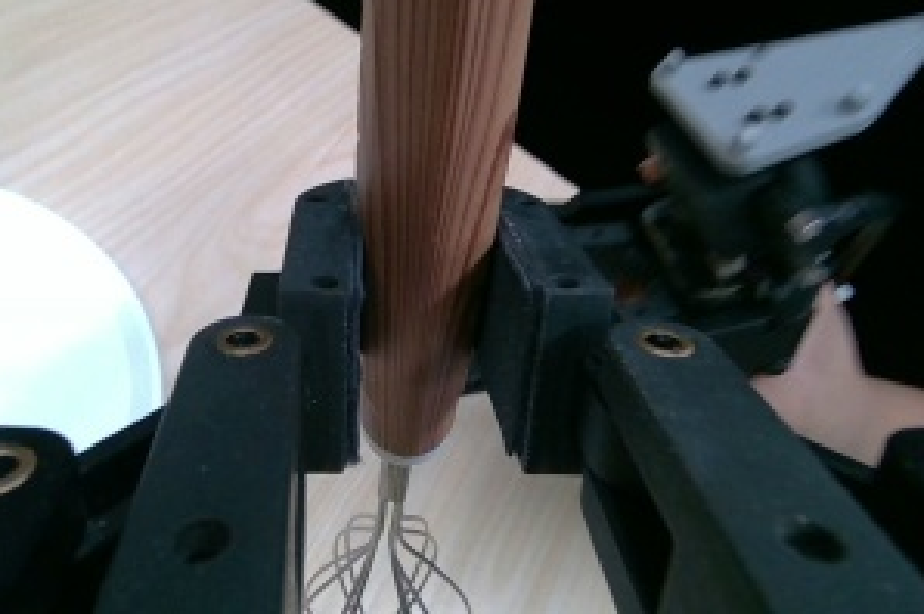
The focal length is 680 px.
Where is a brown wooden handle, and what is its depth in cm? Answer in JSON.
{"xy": [444, 134], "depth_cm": 8.3}
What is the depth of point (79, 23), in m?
0.412
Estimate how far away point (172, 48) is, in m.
0.430
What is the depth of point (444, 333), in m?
0.100
